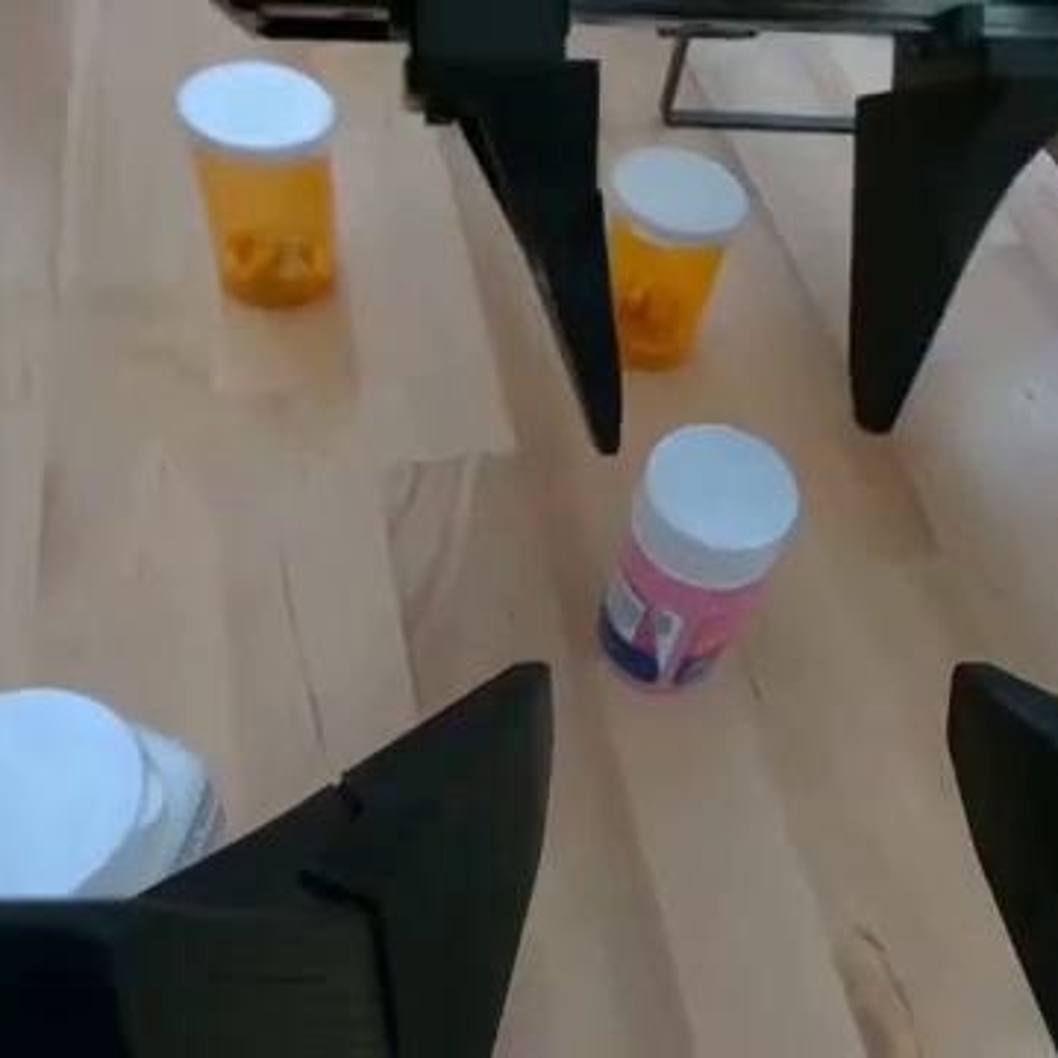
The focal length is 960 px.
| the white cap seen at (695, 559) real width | 3.6 cm |
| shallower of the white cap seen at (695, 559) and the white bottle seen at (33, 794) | the white bottle |
